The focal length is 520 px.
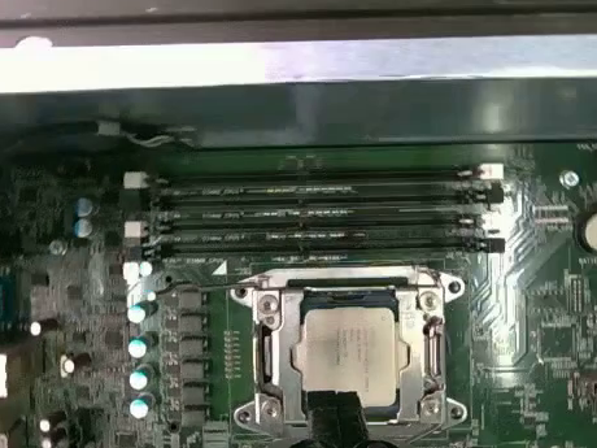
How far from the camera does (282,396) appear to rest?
0.226 meters

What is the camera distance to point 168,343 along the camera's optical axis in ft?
0.756

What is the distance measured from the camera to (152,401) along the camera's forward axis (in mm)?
231

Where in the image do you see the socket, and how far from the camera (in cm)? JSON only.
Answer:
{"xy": [348, 343], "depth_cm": 22.1}

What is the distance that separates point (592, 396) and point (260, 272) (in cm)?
15.7

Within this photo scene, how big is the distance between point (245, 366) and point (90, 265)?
8.3cm

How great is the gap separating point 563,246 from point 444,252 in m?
0.054

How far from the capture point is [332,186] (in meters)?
0.226

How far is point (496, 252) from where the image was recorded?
0.741ft

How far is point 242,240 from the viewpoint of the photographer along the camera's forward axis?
22.8 cm

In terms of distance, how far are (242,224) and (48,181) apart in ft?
0.293

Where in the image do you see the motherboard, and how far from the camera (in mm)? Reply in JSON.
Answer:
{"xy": [540, 338], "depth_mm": 227}

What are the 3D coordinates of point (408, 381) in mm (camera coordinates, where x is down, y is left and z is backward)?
(67, -47, -221)

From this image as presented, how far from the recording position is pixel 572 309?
22.6 centimetres

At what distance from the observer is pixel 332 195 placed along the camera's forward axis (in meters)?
0.226

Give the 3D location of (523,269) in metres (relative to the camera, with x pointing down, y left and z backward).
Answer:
(0.020, -0.100, -0.226)
